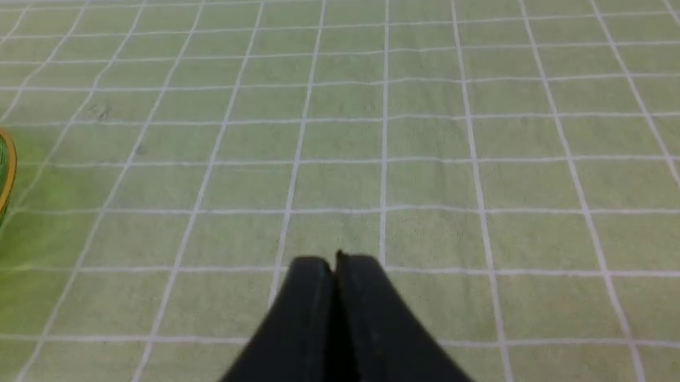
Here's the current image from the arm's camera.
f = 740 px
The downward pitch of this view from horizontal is 41°.
